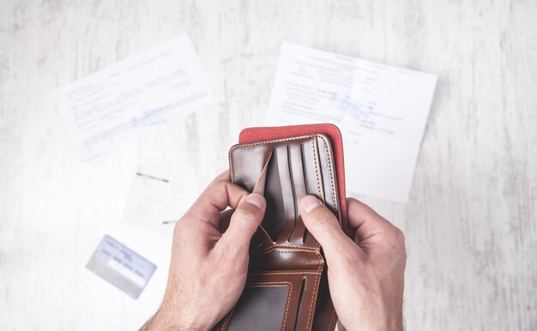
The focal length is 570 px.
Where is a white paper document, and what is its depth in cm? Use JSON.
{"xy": [359, 113], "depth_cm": 80.6}
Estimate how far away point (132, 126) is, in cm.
82.3
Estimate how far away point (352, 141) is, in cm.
80.4
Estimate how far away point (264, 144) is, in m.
0.64
